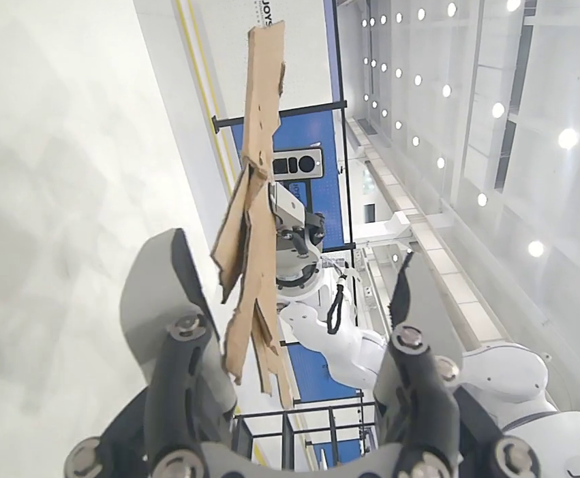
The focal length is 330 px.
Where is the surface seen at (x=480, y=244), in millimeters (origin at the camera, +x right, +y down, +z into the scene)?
(3355, 94, 5554)

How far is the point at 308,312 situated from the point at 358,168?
7757mm

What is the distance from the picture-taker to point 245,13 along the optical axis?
260.1cm

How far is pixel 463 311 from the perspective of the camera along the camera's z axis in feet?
17.372

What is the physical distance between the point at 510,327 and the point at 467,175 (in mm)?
2740

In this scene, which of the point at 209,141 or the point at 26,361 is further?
the point at 209,141

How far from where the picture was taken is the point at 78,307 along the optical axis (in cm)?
29.5

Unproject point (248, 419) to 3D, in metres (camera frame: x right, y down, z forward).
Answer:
(-0.357, 1.531, 2.683)

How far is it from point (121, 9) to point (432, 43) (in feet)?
23.786

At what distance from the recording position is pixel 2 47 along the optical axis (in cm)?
24.7

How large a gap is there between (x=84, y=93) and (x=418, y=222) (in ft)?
23.453

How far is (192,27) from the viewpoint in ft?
8.795

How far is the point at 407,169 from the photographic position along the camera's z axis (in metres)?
7.522

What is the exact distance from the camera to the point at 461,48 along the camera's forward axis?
17.678 feet

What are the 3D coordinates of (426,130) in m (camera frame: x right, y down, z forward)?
(2.848, -2.276, 6.773)

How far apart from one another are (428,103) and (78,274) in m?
7.478

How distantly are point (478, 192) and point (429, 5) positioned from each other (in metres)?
3.591

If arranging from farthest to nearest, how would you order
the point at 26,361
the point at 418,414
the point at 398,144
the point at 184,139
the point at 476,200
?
the point at 398,144 > the point at 476,200 > the point at 184,139 > the point at 26,361 > the point at 418,414

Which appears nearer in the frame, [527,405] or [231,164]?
[527,405]

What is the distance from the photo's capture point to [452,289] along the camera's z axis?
5.634m

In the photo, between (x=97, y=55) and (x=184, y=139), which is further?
(x=184, y=139)

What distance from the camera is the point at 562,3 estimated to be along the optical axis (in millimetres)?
3573

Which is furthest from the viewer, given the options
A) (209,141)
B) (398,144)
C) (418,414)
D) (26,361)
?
(398,144)
